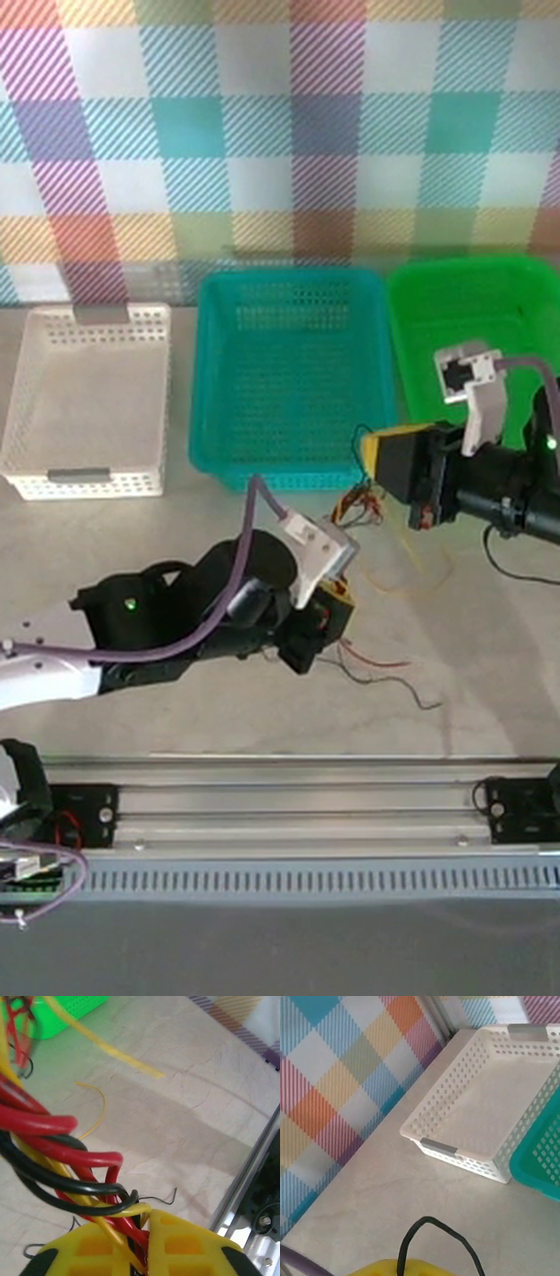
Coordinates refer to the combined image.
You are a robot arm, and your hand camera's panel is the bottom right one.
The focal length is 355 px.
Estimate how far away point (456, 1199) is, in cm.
59.2
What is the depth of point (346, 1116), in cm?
85.4
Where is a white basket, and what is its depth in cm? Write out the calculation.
Pixel: (489, 1121)
Edges: (449, 1164), (527, 1025)
Span in pixels = sqrt((527 - 449)**2 + (1164 - 1025)**2) = 159 px
True span ~ 29.5 cm
Distance from the camera = focal length * true span / span in pixels = 355 * 29.5 / 159 = 65.9 cm
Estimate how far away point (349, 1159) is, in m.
0.895
